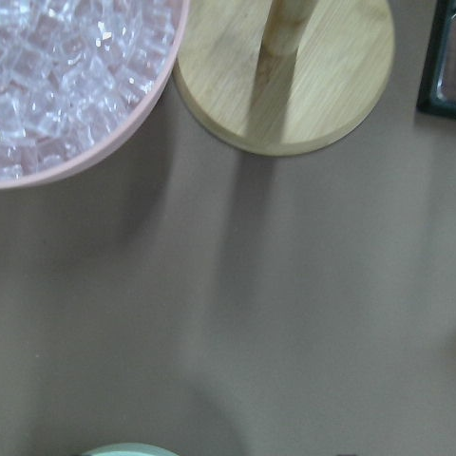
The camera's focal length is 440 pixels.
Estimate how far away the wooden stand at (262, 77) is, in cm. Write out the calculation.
Real size ≈ 14.2 cm
Edge pixels: (176, 77), (388, 77)
Apparent size = 388 − 176 = 212 px
Distance from the camera = focal length × real size / apparent size = 440 × 14.2 / 212 = 29.5 cm
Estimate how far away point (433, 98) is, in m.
0.289
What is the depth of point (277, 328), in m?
0.294
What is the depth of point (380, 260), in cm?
29.4
